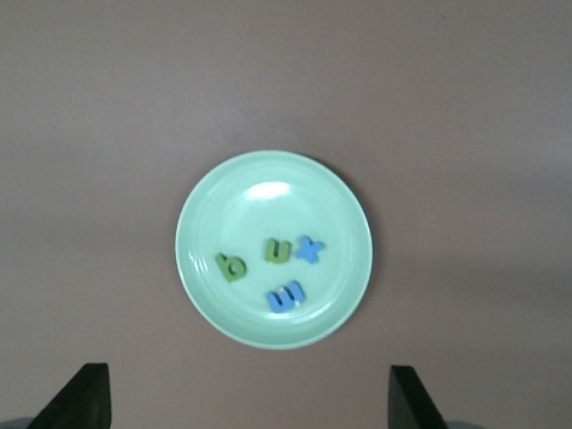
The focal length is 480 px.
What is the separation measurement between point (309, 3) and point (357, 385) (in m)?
0.393

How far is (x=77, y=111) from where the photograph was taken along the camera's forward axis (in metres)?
0.516

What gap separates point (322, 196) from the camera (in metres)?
0.473

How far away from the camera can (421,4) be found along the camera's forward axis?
445 mm

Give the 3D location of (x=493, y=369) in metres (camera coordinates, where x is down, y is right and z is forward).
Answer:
(0.155, 0.207, 0.475)

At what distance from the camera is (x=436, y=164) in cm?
46.0

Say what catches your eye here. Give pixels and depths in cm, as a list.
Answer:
- green plate (355, 232): 46.5 cm

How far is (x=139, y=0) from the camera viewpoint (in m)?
0.490

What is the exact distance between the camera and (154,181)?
510mm

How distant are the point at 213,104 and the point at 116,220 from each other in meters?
0.169

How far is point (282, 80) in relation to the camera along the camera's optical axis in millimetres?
475

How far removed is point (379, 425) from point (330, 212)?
0.234m

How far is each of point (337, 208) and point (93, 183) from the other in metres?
0.272

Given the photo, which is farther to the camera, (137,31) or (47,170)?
(47,170)

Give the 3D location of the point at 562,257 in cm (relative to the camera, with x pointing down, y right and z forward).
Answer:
(4.1, 26.3, 45.1)

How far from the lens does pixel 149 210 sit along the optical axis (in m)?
0.515

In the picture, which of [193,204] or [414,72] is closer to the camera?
[414,72]

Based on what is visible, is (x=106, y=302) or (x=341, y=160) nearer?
(x=341, y=160)
